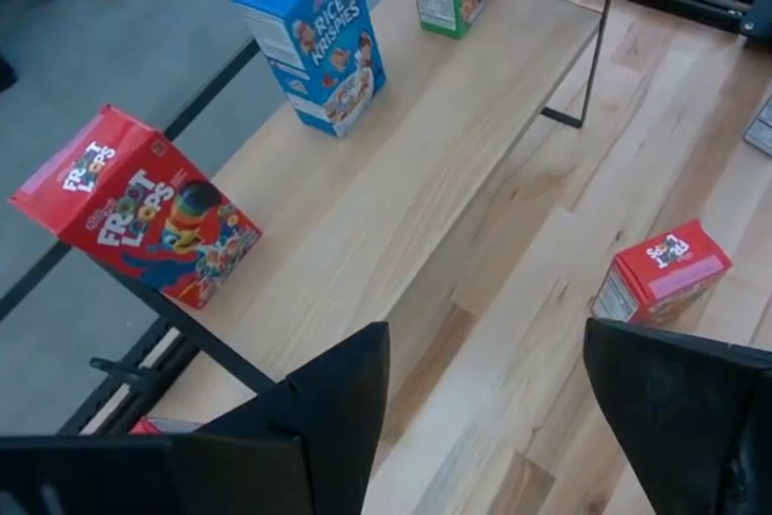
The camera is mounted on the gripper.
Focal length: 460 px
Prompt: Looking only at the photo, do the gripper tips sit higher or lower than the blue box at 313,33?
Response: lower

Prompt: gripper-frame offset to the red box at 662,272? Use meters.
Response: right 0.146 m / down 0.064 m / forward 0.212 m

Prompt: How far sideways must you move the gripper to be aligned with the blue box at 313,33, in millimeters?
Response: left 97 mm

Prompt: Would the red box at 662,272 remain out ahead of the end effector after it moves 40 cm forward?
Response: no

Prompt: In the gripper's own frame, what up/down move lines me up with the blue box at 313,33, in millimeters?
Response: up 94 mm

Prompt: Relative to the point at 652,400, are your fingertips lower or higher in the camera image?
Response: higher

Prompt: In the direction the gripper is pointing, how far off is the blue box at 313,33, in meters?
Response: approx. 0.243 m

